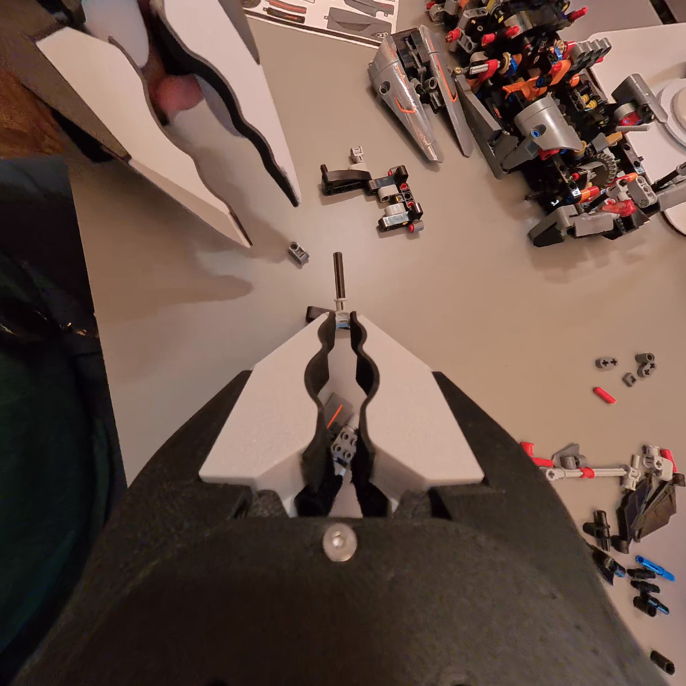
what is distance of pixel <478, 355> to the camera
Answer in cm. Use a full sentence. Looking through the camera, pixel <478, 355> is about 21.2 cm away.
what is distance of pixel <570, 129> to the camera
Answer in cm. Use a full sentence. Looking through the camera, pixel <570, 129> is about 20.0 cm away.
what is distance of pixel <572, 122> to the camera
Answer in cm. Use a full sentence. Looking through the camera, pixel <572, 122> is about 22.8 cm away.
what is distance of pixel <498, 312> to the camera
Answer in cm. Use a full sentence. Looking through the camera, pixel <498, 312> is about 22.1 cm away.
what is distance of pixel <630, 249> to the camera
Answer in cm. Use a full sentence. Looking through the camera, pixel <630, 249> is about 24.6 cm away.
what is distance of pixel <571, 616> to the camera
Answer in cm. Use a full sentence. Looking through the camera, pixel <571, 616> is about 4.2 cm away.
